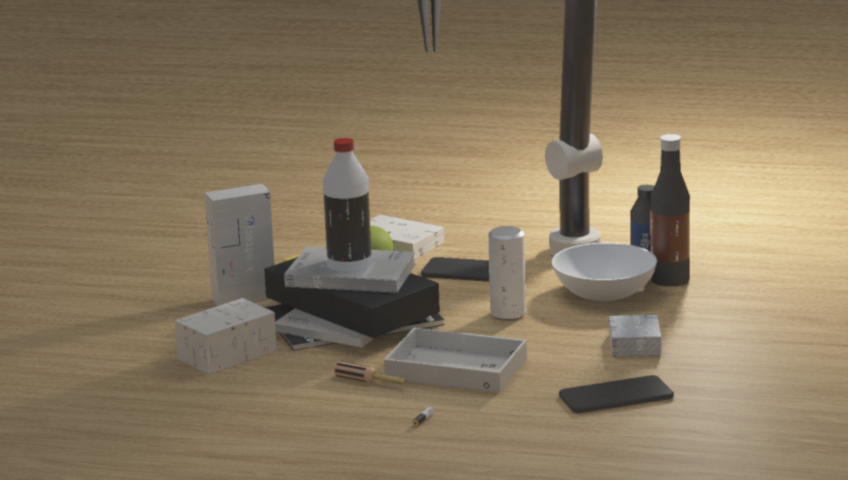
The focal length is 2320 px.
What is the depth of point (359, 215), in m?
3.39
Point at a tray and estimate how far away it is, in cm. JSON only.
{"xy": [456, 359], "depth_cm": 331.5}
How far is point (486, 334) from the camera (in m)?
3.41
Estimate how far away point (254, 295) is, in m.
3.55
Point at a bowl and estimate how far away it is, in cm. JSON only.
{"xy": [604, 270], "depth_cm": 359.0}
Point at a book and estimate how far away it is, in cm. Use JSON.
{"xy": [367, 279], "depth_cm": 338.7}
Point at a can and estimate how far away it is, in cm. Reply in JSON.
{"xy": [507, 273], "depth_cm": 342.2}
